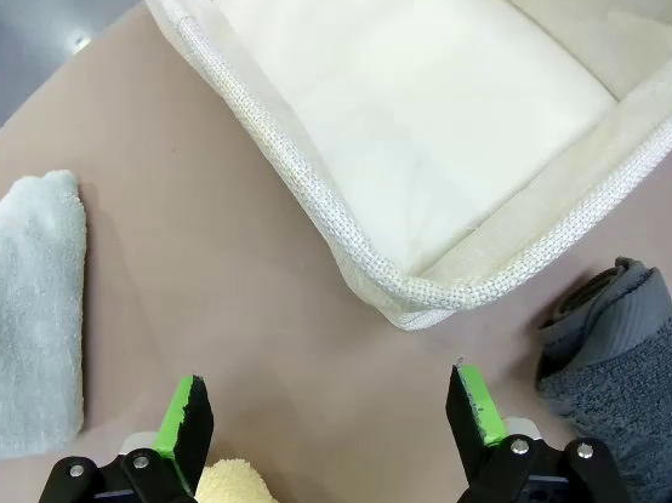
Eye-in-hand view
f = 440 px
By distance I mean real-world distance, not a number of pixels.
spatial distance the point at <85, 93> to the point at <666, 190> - 42.5 centimetres.
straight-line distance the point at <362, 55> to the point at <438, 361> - 19.2 centimetres.
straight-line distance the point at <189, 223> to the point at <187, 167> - 3.7 centimetres.
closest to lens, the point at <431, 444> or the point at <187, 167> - The point at <431, 444>.
